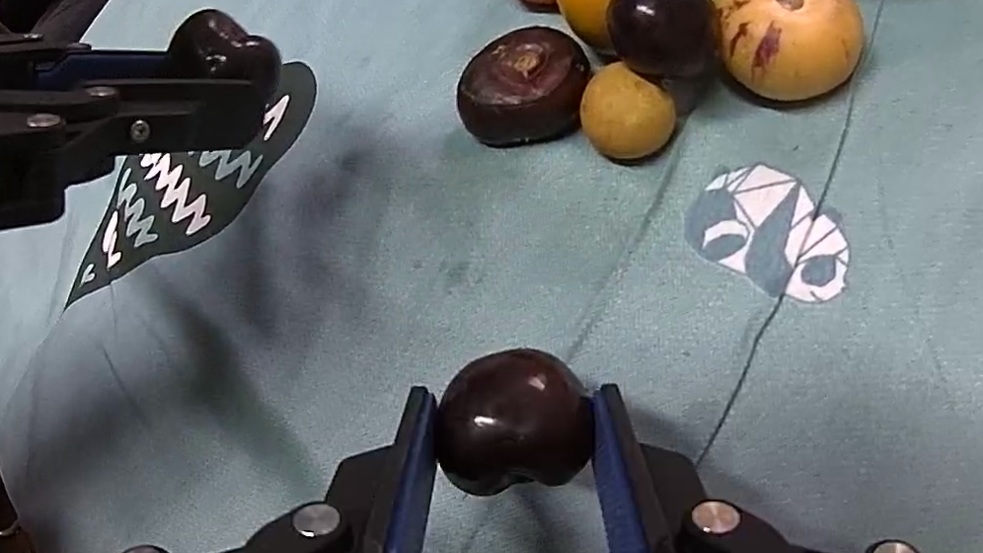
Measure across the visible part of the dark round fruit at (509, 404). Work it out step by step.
Actual size ≈ 2.6 cm
Edges: (502, 351), (521, 481)
Size in the image = √((521 - 502)² + (481 - 351)²) = 131 px
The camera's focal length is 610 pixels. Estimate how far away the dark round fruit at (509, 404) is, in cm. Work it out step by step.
Distance from the camera = focal length × actual size / size in the image = 610 × 2.6 / 131 = 12.1 cm
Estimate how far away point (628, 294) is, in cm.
15.7
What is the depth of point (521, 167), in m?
0.18
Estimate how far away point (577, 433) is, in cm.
11.1
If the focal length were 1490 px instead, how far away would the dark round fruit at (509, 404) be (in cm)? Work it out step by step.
Distance from the camera = focal length × actual size / size in the image = 1490 × 2.6 / 131 = 29.6 cm
